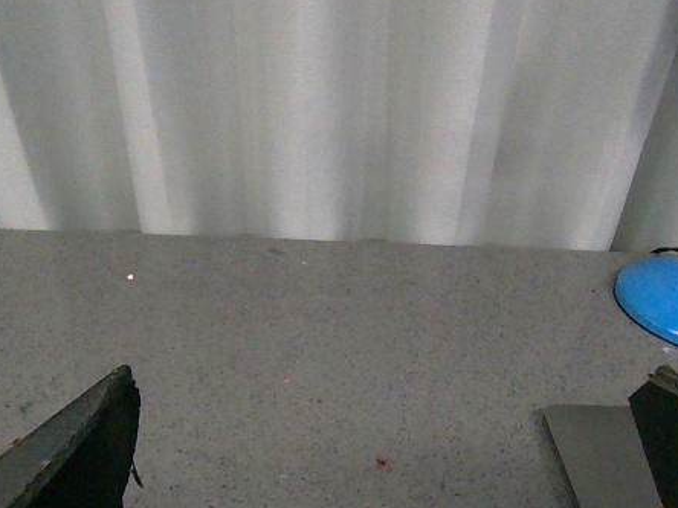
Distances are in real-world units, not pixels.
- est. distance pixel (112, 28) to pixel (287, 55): 6.3 inches
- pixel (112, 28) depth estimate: 21.5 inches
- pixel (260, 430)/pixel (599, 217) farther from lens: pixel (599, 217)
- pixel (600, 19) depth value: 21.6 inches
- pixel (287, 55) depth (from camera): 21.8 inches
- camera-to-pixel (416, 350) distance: 19.6 inches
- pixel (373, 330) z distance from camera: 20.5 inches
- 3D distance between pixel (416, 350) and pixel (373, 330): 1.7 inches
